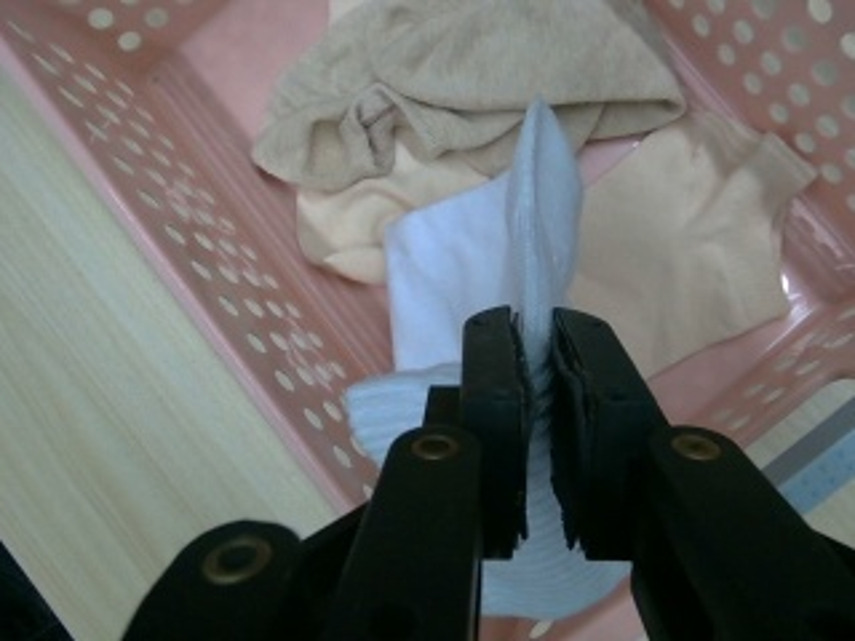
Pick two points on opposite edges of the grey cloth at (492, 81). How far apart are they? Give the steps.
Real size ~ 16.3 cm
Opposite edges: (271, 102), (667, 66)
Size in the image = sqrt((667 - 271)**2 + (102 - 66)**2) = 398 px
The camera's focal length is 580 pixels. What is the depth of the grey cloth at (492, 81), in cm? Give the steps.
Depth = focal length * real size / size in the image = 580 * 16.3 / 398 = 23.8 cm
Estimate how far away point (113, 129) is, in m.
0.201
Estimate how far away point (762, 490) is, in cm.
6.3
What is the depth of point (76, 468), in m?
0.258
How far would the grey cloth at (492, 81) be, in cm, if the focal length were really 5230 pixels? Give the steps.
Depth = focal length * real size / size in the image = 5230 * 16.3 / 398 = 214.2 cm
